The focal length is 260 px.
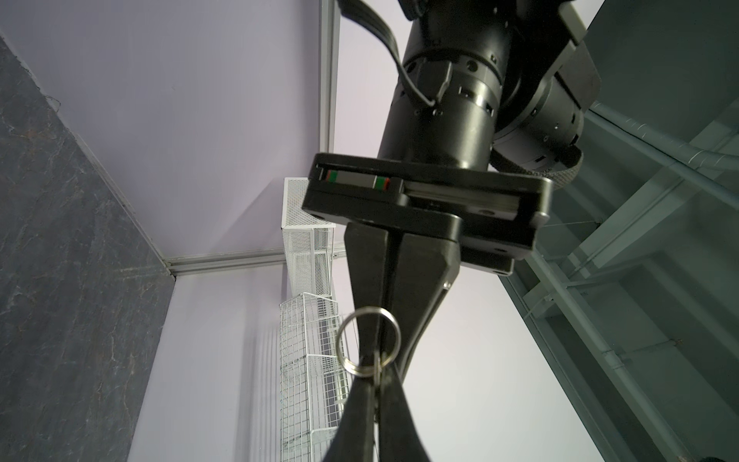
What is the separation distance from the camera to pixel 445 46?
11.5 cm

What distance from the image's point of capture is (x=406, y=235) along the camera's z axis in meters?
0.10

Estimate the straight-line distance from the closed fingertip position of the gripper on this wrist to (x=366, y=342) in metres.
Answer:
0.01

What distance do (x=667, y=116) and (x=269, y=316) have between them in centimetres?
232.0

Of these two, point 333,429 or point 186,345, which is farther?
point 186,345

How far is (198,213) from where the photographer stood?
1.996ft

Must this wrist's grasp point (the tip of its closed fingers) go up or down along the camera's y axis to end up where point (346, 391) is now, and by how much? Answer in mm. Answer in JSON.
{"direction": "down", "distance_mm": 298}

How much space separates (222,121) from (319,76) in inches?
7.75

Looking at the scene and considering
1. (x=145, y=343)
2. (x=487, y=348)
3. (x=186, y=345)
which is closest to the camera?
(x=145, y=343)

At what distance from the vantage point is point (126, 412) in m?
0.45

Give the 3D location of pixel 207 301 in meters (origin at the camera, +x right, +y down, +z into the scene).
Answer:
(-0.428, 0.191, 0.666)

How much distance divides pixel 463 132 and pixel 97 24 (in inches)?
20.77

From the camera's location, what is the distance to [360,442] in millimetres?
58

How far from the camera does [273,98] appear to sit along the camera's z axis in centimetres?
47.6

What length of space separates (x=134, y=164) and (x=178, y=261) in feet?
0.93

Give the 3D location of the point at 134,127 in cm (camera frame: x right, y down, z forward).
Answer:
(-41.7, -15.4, 45.1)

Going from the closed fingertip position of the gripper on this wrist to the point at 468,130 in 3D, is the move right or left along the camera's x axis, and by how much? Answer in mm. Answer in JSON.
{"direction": "right", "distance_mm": 41}

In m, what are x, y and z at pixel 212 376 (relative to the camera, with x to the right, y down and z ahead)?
(-0.354, 0.317, 0.568)

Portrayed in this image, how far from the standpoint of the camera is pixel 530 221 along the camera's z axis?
0.307ft

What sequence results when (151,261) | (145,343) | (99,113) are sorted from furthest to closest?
(151,261) → (145,343) → (99,113)

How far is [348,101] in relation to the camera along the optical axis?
0.51 m

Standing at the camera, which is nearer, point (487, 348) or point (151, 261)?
point (151, 261)

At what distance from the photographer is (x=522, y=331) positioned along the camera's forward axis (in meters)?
0.76

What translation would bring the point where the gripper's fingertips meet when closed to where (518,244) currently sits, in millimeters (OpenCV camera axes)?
(59, -42, 9)

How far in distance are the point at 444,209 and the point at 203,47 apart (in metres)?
0.48

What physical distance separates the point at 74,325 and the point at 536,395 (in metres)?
0.91

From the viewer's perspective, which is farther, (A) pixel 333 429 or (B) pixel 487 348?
(B) pixel 487 348
